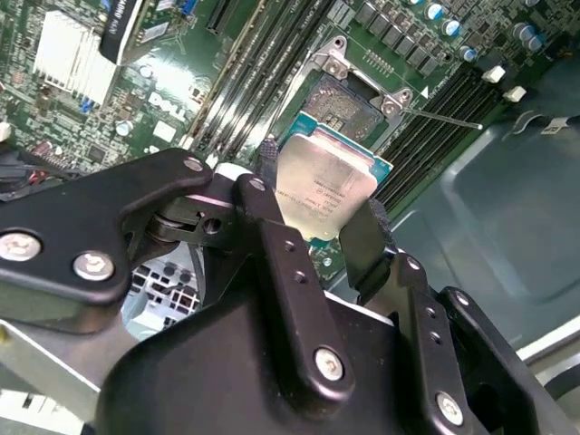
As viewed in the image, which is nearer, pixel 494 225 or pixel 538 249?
pixel 538 249

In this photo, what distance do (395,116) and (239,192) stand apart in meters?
0.174

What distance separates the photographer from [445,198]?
0.837 ft

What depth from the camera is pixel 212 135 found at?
0.251m

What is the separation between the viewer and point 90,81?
0.752 ft

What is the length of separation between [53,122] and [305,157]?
0.696 feet

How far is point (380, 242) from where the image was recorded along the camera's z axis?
0.431ft

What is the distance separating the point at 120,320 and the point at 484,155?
0.252m

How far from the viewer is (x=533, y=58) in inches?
8.76

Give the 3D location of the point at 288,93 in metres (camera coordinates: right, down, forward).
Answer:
(0.000, -0.080, 0.237)

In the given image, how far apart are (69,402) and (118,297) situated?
0.019 m

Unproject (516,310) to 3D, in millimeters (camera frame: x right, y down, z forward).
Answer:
(108, 45, 169)

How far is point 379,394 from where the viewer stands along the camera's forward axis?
70 mm

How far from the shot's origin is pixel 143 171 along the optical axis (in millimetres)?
90

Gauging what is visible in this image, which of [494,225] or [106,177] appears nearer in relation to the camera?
[106,177]

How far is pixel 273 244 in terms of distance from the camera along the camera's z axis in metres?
0.084

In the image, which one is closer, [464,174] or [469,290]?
[469,290]
